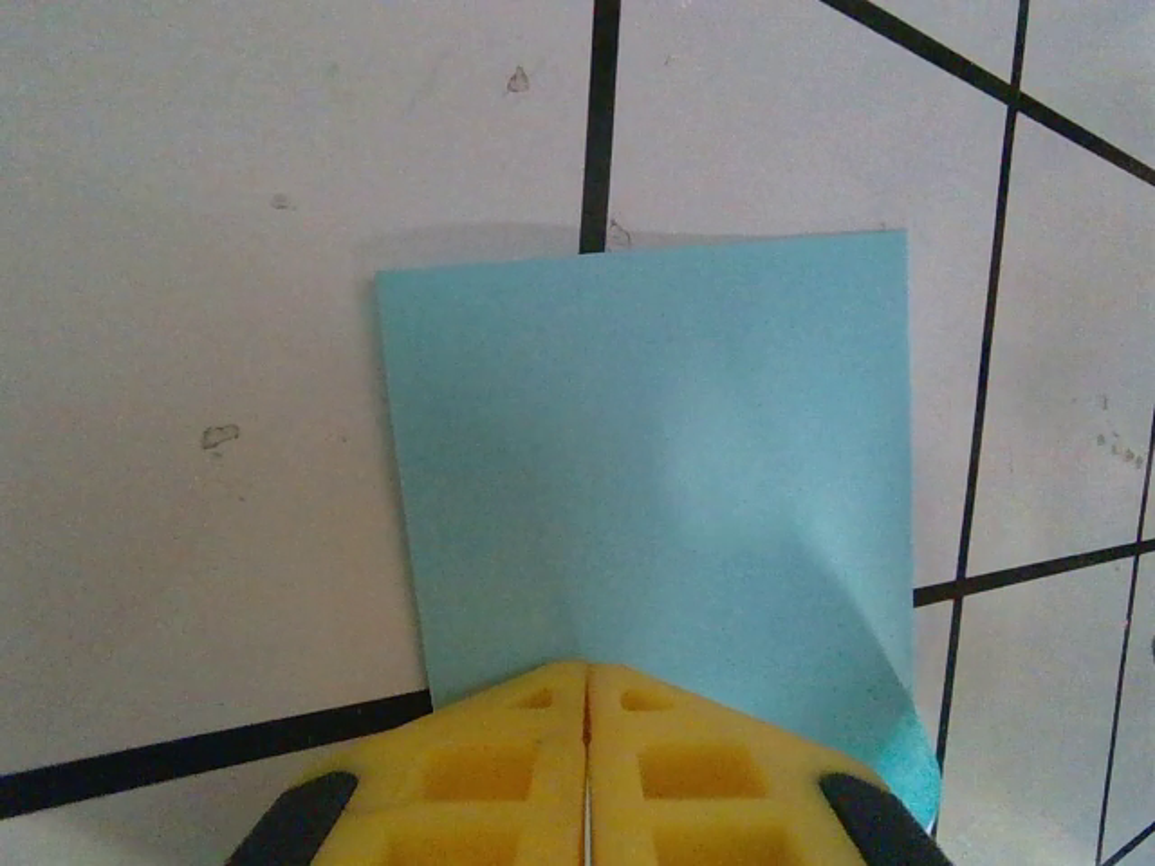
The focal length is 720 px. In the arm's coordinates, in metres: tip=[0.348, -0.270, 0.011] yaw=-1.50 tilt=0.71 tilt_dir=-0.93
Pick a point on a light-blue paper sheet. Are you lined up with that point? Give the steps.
Light-blue paper sheet: at (656, 442)
Spot straight below the gripper: (580, 694)
Error right in the image: about 0.011 m
Error up in the image: about 0.033 m
Image right, in the arm's axes = (cos(yaw), sin(yaw)) = (cos(-1.50), sin(-1.50)) = (0.071, -0.997)
Image up, in the arm's axes = (-sin(yaw), cos(yaw)) = (0.997, 0.071)
Move = error right * image right + error up * image up = 0.011 * (0.071, -0.997) + 0.033 * (0.997, 0.071) = (0.034, -0.009) m
New position = tip + move = (0.348, -0.270) + (0.034, -0.009) = (0.382, -0.279) m
Distance to move = sqrt(0.034^2 + (-0.009)^2) = 0.035 m
Lined up (within 0.02 m)? 0.035 >= 0.02, so no
